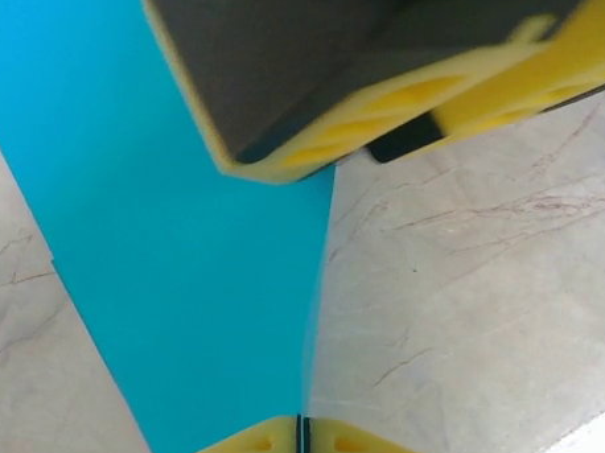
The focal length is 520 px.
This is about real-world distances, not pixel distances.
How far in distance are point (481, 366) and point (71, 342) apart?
115mm

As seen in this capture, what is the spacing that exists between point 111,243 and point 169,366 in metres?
0.039

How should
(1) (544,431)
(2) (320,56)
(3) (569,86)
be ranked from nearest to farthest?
(2) (320,56) → (3) (569,86) → (1) (544,431)

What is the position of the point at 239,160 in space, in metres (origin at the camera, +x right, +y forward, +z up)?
(-0.008, 0.067, 0.008)

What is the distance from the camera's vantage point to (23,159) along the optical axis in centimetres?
15.9

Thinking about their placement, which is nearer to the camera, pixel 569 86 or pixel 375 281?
pixel 569 86

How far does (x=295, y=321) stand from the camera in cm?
13.9

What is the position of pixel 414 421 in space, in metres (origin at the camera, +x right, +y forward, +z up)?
(0.030, 0.135, -0.052)

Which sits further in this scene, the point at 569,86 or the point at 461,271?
the point at 461,271

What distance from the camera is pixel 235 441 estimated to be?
0.254 ft

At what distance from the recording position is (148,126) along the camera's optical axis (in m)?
0.150

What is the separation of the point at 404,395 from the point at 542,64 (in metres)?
0.090

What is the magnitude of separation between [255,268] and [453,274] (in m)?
0.054

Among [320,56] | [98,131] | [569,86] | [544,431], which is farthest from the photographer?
[98,131]

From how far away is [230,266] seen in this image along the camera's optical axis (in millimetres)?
143

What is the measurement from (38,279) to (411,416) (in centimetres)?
11.5

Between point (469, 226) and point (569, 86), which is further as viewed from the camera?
point (469, 226)

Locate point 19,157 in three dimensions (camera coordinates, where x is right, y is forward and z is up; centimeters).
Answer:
(-8.7, 15.9, 2.1)

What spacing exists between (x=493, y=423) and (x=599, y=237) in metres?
0.058

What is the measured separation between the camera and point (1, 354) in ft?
0.491

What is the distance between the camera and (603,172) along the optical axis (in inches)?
5.65

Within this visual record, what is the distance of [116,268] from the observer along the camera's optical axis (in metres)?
0.148

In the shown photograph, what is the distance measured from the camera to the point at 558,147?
14.6cm
